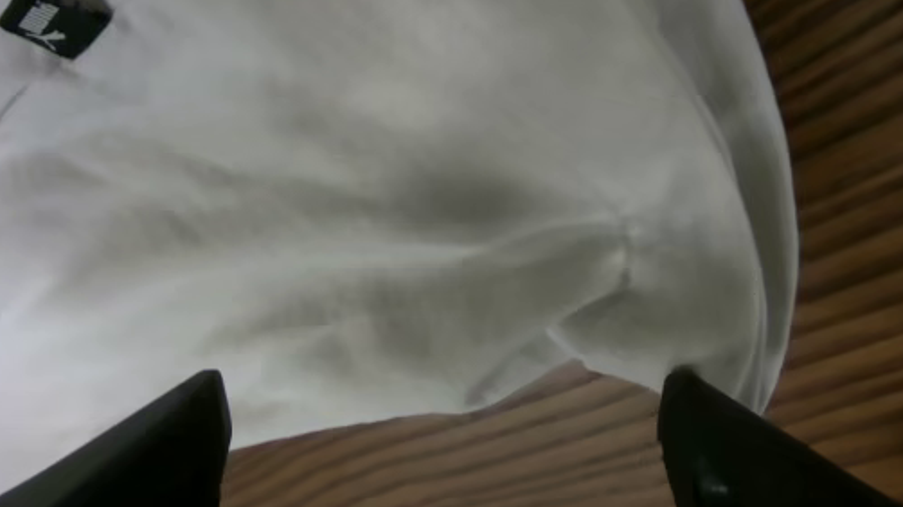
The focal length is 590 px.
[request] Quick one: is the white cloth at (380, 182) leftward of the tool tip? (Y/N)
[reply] Y
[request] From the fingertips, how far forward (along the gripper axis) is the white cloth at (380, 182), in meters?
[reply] 0.031 meters more.
